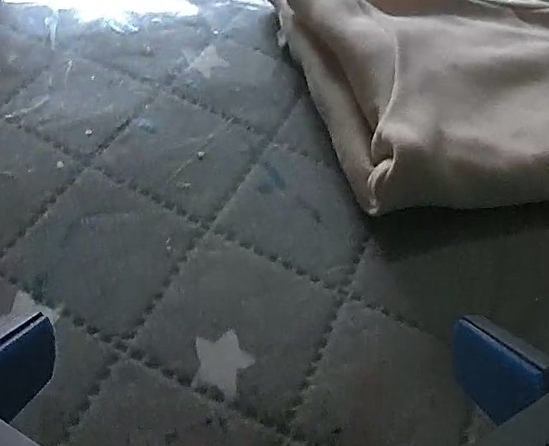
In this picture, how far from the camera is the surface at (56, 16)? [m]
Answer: 0.284 m
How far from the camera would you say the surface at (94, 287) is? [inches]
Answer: 7.2 in
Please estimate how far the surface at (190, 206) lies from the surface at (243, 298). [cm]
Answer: 4.1 cm
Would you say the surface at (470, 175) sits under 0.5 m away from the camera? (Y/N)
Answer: Y
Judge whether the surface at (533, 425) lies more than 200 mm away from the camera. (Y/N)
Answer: N
